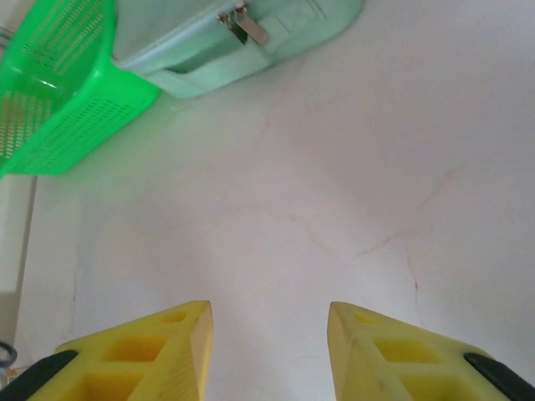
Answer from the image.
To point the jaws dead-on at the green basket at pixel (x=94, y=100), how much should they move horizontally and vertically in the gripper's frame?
left by 19.9 centimeters; up by 0.8 centimeters

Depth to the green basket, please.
36.8 centimeters

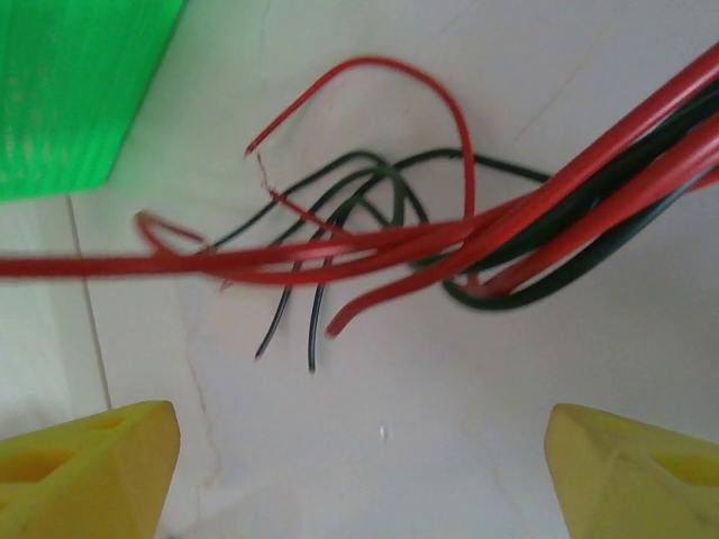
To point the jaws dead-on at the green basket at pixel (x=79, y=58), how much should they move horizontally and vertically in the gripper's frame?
left by 16.3 centimeters; up by 6.8 centimeters

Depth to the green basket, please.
25.1 centimeters

